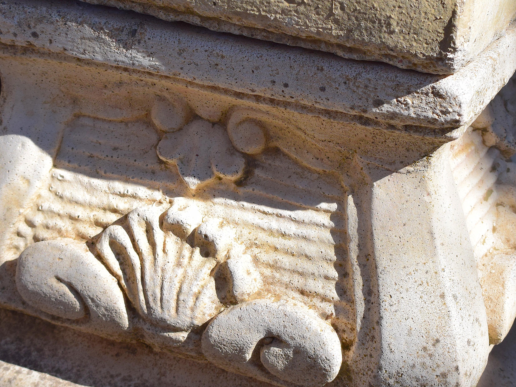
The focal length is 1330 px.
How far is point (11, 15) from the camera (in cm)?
75.3
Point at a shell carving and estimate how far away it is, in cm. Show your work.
Pixel: (172, 264)
Endpoints: (99, 234), (249, 294)
Apparent size = √((249 − 99)² + (294 − 234)²) = 162 px
Physical size ≈ 9.2 cm
Depth = focal length × physical size / apparent size = 1330 × 9.2 / 162 = 75.5 cm
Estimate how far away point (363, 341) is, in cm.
73.3
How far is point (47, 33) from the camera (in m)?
0.749
